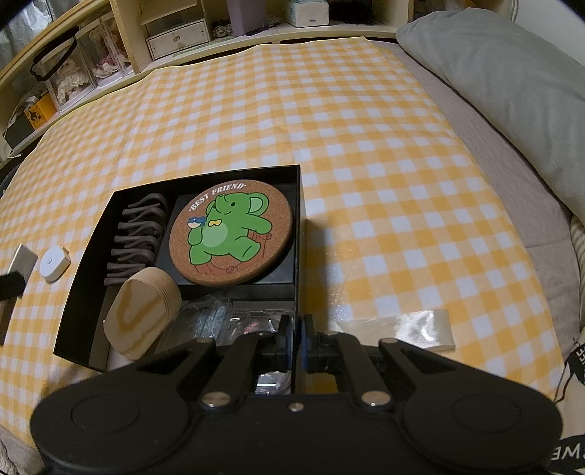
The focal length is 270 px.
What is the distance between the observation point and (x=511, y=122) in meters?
0.279

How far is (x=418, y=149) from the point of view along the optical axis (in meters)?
0.303

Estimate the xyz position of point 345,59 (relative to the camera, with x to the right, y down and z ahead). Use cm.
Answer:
(10.1, -39.3, 43.8)

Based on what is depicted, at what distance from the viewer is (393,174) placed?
0.942 ft

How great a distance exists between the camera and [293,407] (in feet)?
0.172

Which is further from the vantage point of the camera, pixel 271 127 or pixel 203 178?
pixel 271 127

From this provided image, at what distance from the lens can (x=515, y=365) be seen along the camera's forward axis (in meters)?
0.163

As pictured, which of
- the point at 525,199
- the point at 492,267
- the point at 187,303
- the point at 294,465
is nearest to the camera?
the point at 294,465

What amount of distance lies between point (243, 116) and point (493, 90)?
1.339ft

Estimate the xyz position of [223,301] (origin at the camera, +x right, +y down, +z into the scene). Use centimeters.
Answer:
(-5.2, 3.4, 19.0)

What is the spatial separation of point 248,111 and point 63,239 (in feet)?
1.146

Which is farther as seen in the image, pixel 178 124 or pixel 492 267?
pixel 178 124

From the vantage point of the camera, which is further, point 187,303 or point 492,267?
point 492,267

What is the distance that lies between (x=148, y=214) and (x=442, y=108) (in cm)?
45.3

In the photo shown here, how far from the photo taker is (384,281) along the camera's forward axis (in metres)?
0.225

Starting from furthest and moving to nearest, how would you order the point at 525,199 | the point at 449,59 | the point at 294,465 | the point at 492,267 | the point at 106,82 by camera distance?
the point at 106,82, the point at 449,59, the point at 525,199, the point at 492,267, the point at 294,465

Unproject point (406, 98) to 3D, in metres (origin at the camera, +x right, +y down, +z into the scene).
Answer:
(0.182, -0.256, 0.365)

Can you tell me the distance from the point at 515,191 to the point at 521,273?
13.4cm

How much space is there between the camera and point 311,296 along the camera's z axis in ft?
0.740

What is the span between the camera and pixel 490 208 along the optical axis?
25.3 cm

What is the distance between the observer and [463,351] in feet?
0.594

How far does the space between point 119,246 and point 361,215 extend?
243 millimetres

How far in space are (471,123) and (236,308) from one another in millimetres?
441
